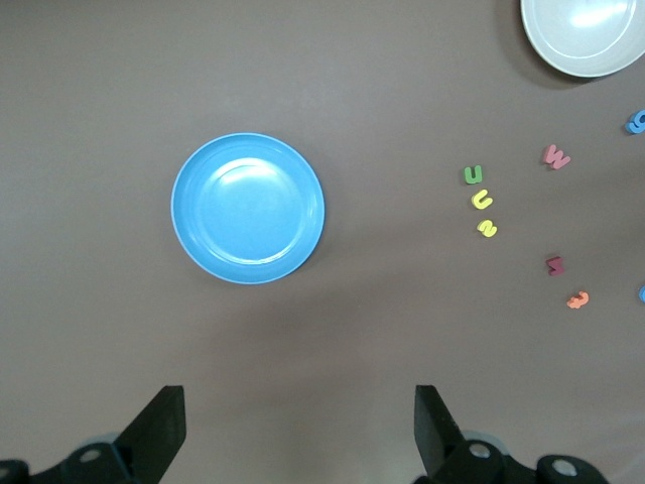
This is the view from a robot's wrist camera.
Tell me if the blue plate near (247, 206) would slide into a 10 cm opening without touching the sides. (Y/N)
N
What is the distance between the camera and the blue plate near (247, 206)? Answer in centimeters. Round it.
Approximately 52 cm
